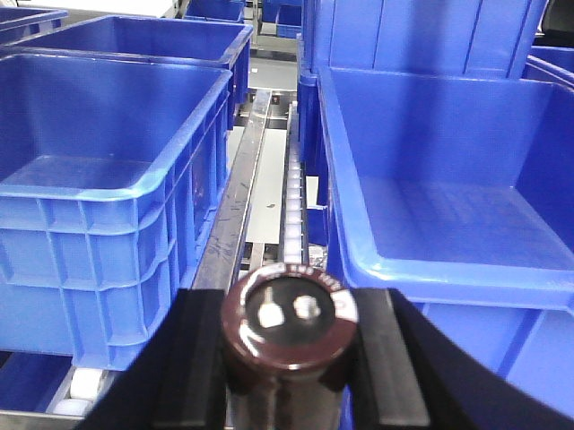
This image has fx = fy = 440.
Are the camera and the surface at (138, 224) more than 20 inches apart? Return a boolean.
False
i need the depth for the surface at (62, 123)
About 26.3 inches.
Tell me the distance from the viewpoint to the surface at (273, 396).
About 3.1 inches.
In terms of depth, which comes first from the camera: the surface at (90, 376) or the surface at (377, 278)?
The surface at (377, 278).
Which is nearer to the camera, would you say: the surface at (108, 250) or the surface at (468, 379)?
The surface at (468, 379).
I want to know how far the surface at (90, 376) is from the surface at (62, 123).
About 17.2 inches.
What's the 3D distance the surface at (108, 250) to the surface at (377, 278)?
About 7.0 inches.
